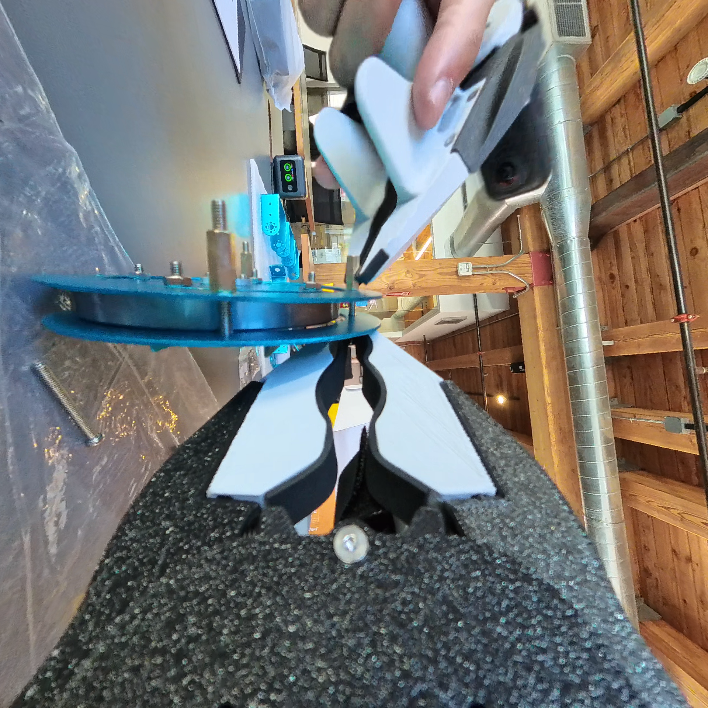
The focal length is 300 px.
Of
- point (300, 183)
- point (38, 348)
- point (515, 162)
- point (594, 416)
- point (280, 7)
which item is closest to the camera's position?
point (38, 348)

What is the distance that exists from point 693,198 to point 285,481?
11.242ft

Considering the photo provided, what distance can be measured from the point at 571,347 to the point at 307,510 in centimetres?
300.1

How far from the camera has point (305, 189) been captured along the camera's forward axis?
610 millimetres

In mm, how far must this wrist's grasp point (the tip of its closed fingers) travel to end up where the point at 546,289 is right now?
3350

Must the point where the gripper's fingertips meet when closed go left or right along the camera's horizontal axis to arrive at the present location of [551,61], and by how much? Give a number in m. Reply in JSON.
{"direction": "right", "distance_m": 1.658}

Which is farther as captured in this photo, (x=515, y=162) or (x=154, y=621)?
(x=515, y=162)

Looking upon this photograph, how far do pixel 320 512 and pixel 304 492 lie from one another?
0.339m

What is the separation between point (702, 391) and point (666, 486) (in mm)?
747

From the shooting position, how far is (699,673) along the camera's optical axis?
204.8cm

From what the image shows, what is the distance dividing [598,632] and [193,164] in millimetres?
304

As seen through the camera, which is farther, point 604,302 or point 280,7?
point 604,302

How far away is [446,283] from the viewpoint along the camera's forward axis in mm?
2807

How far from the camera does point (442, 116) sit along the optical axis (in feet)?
0.444

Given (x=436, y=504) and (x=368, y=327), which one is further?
(x=368, y=327)

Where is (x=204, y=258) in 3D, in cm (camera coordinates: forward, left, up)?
(23.8, 11.9, 7.6)

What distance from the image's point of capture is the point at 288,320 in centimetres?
8.7

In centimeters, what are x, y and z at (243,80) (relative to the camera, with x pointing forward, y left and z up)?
(39.0, 14.5, 36.0)

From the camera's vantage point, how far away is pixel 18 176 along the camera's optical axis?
97 millimetres

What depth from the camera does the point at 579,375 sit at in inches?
94.52

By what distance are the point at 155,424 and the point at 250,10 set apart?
1.988 ft

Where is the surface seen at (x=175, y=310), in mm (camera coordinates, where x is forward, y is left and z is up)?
(75, 45, 11)

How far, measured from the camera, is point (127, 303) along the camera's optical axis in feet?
0.244

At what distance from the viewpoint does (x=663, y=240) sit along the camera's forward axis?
2.373m

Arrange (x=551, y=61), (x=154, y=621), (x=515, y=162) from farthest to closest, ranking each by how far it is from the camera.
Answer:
1. (x=551, y=61)
2. (x=515, y=162)
3. (x=154, y=621)

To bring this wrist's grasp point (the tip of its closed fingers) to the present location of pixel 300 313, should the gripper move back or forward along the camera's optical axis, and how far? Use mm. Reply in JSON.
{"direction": "back", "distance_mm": 63}

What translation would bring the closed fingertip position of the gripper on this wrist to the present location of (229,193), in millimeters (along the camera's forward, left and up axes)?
(155, 128, 151)
